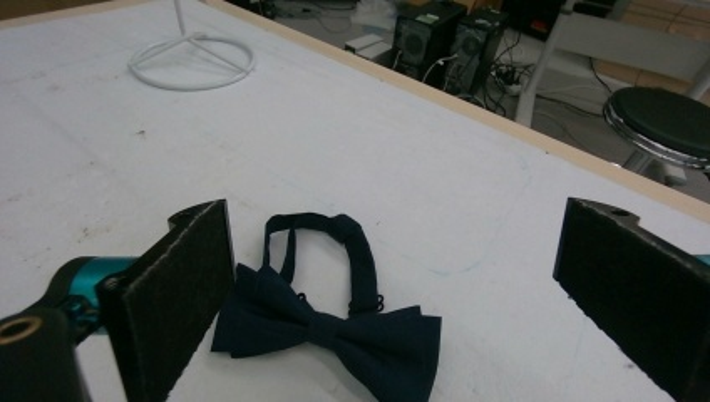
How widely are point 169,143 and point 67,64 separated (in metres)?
0.200

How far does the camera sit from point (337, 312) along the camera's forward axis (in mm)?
217

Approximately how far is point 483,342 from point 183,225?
0.629 feet

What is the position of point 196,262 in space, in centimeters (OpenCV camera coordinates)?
(-3.3, 1.3, 7.6)

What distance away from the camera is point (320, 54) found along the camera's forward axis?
47.0cm

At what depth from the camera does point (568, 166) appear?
342 millimetres

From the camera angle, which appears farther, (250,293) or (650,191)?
(650,191)

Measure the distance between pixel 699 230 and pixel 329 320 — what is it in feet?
1.037

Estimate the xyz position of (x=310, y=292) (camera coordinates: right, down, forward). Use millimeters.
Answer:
(-27, 57, 224)

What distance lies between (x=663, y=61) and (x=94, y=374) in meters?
1.988

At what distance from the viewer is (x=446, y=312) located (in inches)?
8.77

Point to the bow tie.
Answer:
[335,324]

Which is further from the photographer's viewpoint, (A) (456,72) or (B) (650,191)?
(A) (456,72)

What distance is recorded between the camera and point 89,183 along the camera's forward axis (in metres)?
0.273

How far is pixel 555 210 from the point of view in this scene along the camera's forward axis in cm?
29.8

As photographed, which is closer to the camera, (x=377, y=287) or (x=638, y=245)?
(x=638, y=245)

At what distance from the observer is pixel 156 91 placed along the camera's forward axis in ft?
1.228

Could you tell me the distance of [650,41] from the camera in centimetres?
143.6
